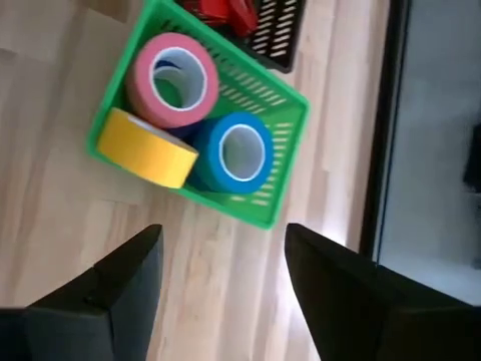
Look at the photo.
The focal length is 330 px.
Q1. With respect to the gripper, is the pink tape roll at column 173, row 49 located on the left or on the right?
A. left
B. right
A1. A.

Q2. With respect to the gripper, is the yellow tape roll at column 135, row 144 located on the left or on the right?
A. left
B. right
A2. A.

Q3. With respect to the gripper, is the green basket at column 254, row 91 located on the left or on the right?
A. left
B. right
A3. B.

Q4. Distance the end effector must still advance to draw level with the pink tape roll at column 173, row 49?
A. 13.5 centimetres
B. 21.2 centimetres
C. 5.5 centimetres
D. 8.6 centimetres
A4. A.

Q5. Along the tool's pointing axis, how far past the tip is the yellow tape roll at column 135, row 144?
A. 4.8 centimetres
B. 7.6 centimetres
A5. B.

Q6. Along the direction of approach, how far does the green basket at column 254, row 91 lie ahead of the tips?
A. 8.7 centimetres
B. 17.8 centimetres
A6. B.

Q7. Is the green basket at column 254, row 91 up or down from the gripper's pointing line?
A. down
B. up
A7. B.

